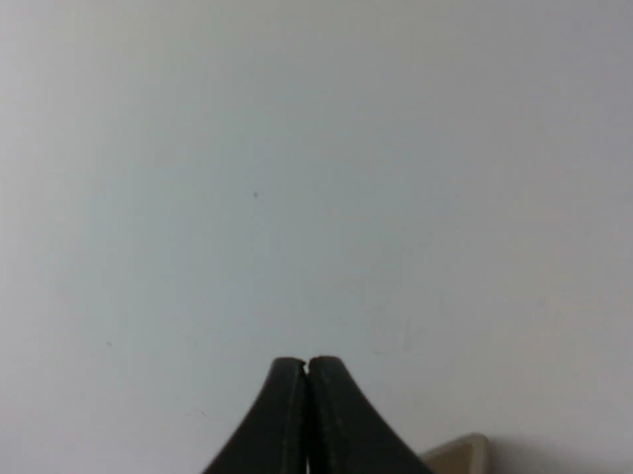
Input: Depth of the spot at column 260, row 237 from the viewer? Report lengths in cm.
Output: roughly 62.5 cm
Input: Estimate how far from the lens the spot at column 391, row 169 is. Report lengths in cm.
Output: roughly 57.4 cm
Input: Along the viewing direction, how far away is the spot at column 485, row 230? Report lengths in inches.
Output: roughly 22.2 in
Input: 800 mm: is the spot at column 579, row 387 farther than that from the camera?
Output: no
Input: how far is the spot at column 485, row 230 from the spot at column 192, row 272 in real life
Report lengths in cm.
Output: roughly 31.0 cm
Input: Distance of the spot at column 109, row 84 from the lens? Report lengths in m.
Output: roughly 0.621 m
